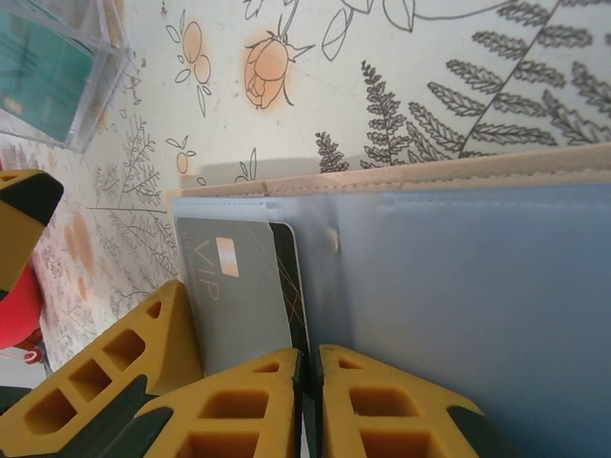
Shift the hand to face the VIP card at (235, 286): how much over and up or down, in meters? Positive means right and up.
(-0.022, +0.006)
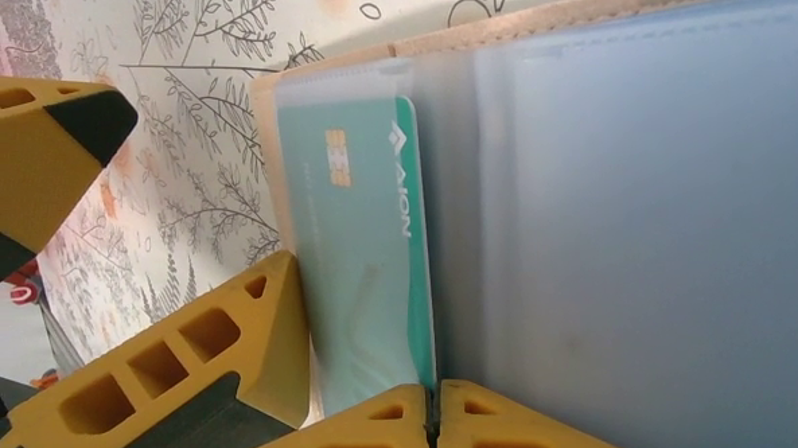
Shift the hand to face the teal credit card at (364, 245): how much over and up or down, in meters? Positive means right and up.
(-0.014, +0.020)
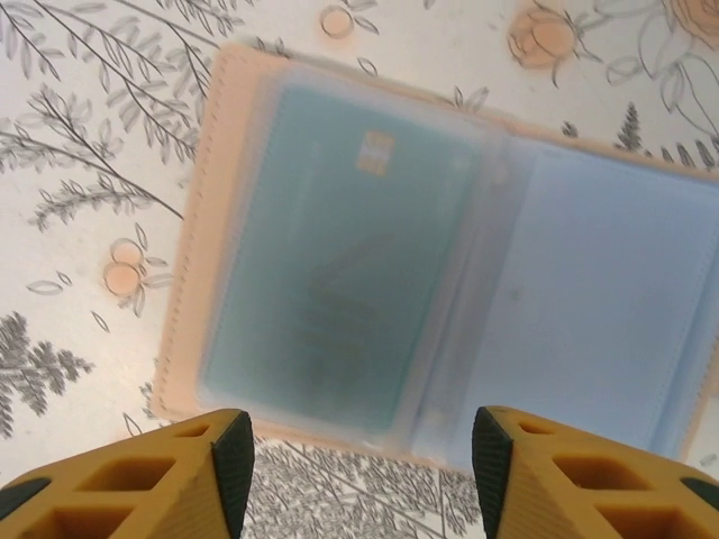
Shift the hand to face the card holder at (585, 281): how much over and up or down, in meters? Count right and up as positive.
(+0.064, +0.013)
